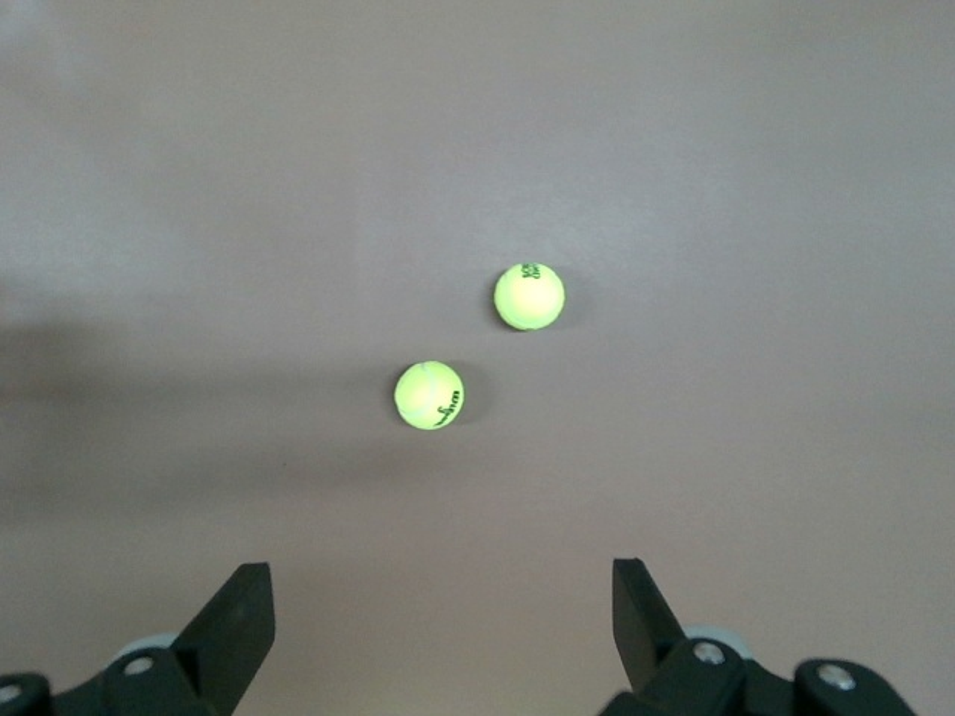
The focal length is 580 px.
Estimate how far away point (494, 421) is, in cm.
62.1
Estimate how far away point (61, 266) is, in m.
0.589
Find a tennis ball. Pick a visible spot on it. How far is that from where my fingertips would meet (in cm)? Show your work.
Where the fingertips would meet: pixel (443, 570), depth ≈ 16.4 cm
Tennis ball: pixel (429, 391), depth ≈ 55.4 cm
Forward = object depth - fingertip depth = 55.4 - 16.4 = 39.0 cm
Right of the fingertips ≈ -3.9 cm
Down from the fingertips ≈ -3.0 cm
Distance = √(forward² + right² + down²) = √(39.0² + (-3.9)² + (-3.0)²) = 39.3 cm
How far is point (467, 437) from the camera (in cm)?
62.2
